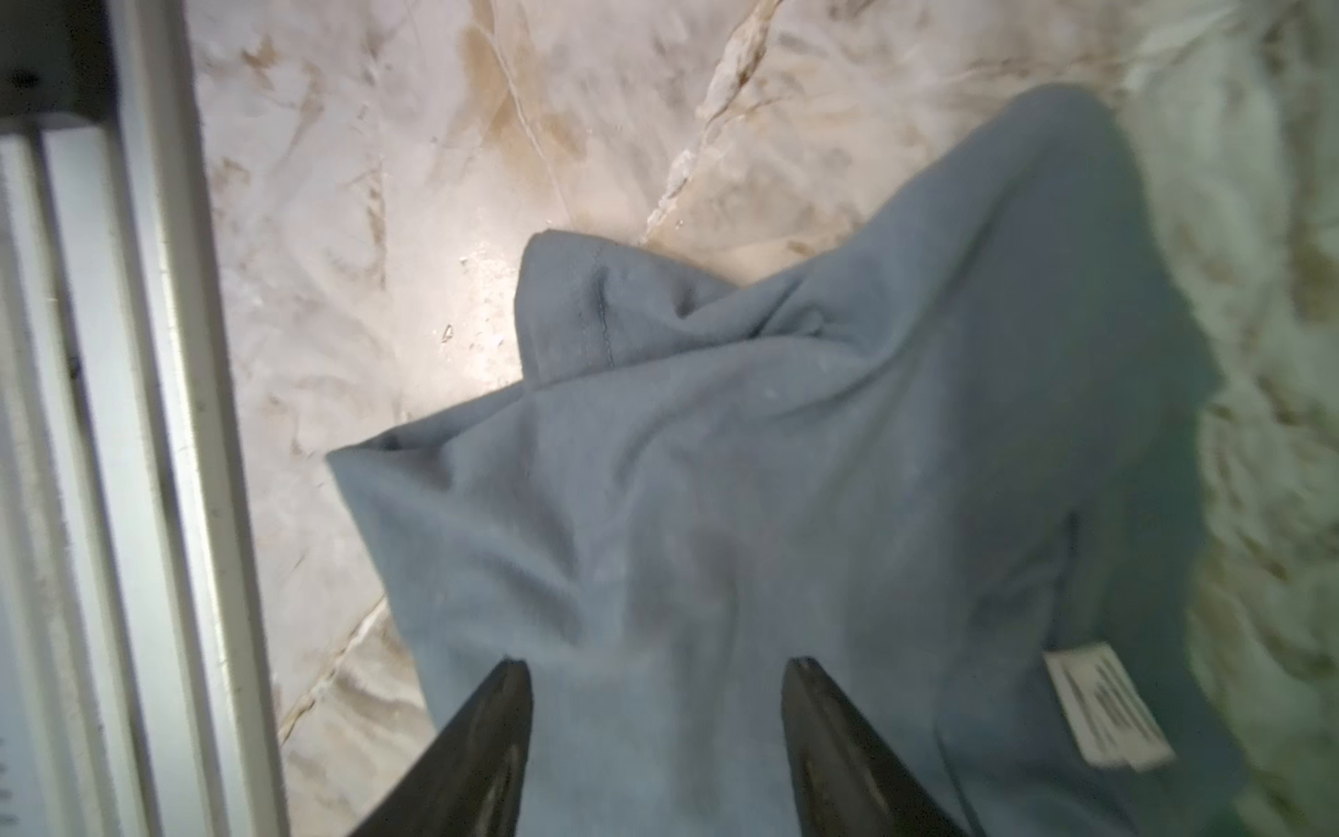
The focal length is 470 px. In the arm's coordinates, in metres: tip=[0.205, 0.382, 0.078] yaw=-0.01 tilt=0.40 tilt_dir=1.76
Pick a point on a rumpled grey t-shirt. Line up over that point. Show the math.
Rumpled grey t-shirt: pixel (796, 470)
Where the gripper would land: (676, 583)
Gap right in the picture: about 0.035 m
Gap up in the picture: about 0.033 m
Picture right, in the arm's axes = (cos(yaw), sin(yaw)) = (cos(-0.01), sin(-0.01)) = (1.000, -0.010)
Picture up, in the arm's axes = (-sin(yaw), cos(yaw)) = (0.010, 1.000)
Move = gap right * picture right + gap up * picture up = 0.035 * (1.000, -0.010) + 0.033 * (0.010, 1.000) = (0.035, 0.033) m
New position = tip + move = (0.205, 0.382) + (0.035, 0.033) = (0.240, 0.415) m
Length of the move = sqrt(0.035^2 + 0.033^2) = 0.048 m
Already lined up (within 0.02 m)? 0.048 >= 0.02, so no
